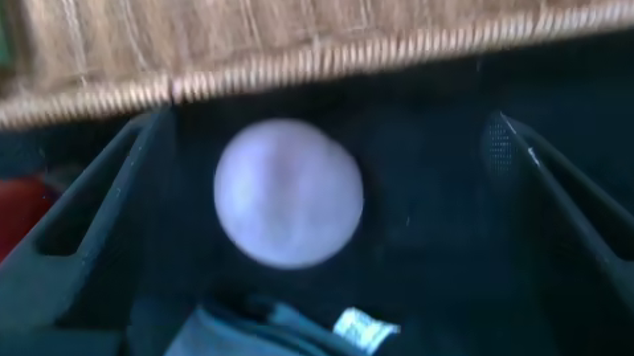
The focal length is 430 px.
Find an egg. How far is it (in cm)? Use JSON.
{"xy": [289, 188], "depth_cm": 17.8}
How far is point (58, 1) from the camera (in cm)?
20.8
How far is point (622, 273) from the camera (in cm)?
7.4
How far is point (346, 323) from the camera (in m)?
0.227
